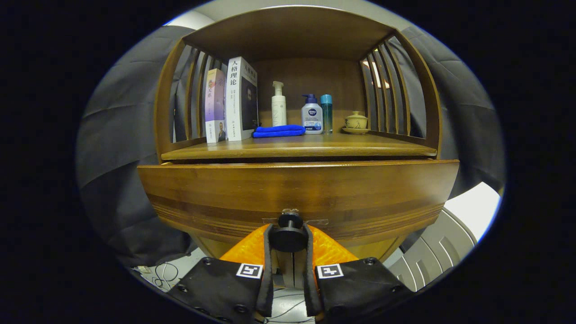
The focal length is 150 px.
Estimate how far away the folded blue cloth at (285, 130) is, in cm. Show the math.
True size ≈ 13.4 cm
Edge pixels: (253, 132), (305, 129)
Size in the image = √((305 − 253)² + (132 − 129)²) = 52 px
Distance from the camera = focal length × true size / size in the image = 150 × 13.4 / 52 = 38.7 cm
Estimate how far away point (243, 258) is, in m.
0.076
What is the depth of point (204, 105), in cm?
33.5
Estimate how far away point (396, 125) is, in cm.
30.1
